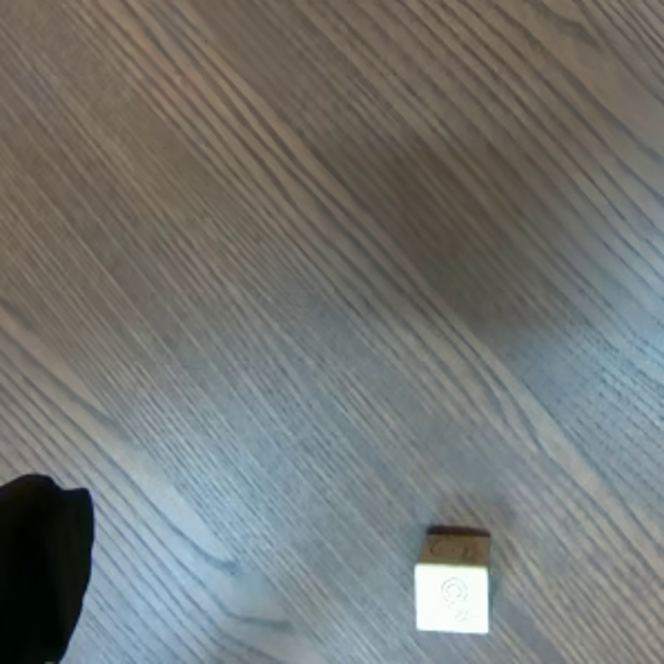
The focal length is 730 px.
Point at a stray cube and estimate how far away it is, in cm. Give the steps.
Position in the image: (451, 571)
Edge pixels: (415, 583), (486, 583)
Size in pixels = 486 - 415 = 71 px
Physical size ≈ 3.0 cm
Depth = focal length · physical size / size in pixels = 730 · 3.0 / 71 = 30.8 cm
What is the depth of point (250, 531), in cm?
34.5
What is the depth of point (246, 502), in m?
0.34
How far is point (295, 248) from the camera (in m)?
0.33
